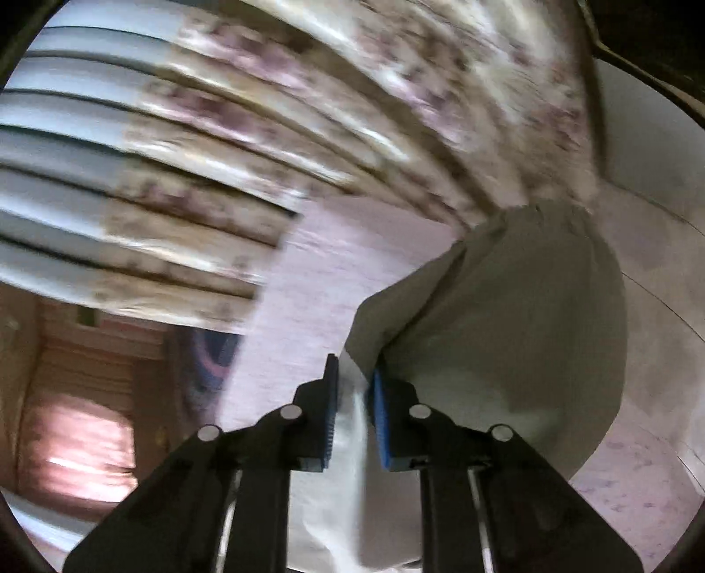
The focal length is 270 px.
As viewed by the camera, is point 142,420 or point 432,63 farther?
point 142,420

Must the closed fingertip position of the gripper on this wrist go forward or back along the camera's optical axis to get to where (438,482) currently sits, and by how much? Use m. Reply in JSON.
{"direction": "back", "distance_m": 0.079}

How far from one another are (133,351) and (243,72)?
13.041 ft

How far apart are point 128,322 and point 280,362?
363.1 cm

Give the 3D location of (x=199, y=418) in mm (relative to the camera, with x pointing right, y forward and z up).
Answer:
(-944, 1336, -794)

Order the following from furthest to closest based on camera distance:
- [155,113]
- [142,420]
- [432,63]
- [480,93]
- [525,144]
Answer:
[142,420]
[525,144]
[480,93]
[432,63]
[155,113]

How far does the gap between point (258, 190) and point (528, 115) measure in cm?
45.8

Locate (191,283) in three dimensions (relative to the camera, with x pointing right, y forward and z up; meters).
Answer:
(-0.215, 0.314, 0.008)

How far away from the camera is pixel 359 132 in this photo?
30.2cm

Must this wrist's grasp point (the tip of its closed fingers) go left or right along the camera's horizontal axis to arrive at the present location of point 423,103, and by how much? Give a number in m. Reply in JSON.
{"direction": "right", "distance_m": 0.081}

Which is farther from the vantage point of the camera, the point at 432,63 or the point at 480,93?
the point at 480,93

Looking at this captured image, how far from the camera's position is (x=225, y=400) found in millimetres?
381

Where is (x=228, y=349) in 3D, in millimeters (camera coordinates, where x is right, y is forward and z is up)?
(-614, 1207, -293)

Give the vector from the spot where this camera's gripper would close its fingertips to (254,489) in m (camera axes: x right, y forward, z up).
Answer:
(-0.024, -0.082, -0.010)

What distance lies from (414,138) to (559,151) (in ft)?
1.04

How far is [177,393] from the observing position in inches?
72.56

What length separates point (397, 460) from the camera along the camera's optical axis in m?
0.06

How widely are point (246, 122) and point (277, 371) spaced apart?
272mm

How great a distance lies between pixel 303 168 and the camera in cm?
30.6

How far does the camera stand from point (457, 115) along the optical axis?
274mm

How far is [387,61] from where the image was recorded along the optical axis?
207 mm

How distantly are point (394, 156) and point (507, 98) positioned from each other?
0.25m

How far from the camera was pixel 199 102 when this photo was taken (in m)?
0.20

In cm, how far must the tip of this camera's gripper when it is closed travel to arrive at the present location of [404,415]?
5.2

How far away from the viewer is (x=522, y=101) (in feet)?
0.99

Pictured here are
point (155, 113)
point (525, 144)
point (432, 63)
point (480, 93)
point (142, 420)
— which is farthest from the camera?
point (142, 420)

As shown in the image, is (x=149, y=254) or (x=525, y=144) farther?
(x=525, y=144)
